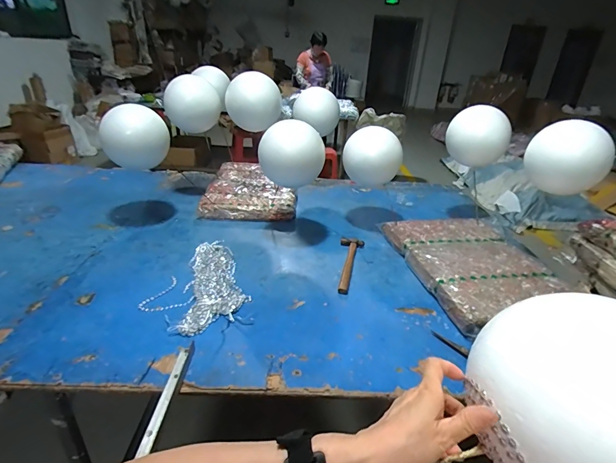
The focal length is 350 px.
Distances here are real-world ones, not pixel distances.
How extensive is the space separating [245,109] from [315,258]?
25.92 inches

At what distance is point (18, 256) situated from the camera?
106.4 centimetres

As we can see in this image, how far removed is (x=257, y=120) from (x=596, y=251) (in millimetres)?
1229

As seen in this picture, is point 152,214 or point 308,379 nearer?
point 308,379

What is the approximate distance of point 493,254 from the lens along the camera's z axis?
1.030 metres

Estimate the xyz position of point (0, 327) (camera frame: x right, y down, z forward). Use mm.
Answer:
(-683, 212, 770)

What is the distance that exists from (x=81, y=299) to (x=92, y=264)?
18.7cm

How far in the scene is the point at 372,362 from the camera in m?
0.713

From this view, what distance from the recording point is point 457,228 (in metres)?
1.174

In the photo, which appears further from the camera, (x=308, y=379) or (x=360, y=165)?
(x=360, y=165)

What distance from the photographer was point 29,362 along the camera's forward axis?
2.265 ft

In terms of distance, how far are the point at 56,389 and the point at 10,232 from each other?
872 mm

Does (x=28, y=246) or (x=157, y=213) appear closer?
(x=28, y=246)

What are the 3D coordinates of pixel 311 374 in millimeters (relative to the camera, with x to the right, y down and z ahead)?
(6, 275, 670)

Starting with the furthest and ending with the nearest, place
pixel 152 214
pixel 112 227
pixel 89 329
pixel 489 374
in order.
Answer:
pixel 152 214
pixel 112 227
pixel 89 329
pixel 489 374

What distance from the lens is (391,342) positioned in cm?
76.4

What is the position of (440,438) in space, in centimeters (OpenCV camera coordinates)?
(11.2, 17.4, 29.2)

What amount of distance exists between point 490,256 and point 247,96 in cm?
98.5

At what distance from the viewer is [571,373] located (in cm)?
27.4

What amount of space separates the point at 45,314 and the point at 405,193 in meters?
1.406

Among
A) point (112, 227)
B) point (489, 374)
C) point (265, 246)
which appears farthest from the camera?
point (112, 227)

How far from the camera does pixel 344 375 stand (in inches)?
26.52

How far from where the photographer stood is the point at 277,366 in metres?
0.682
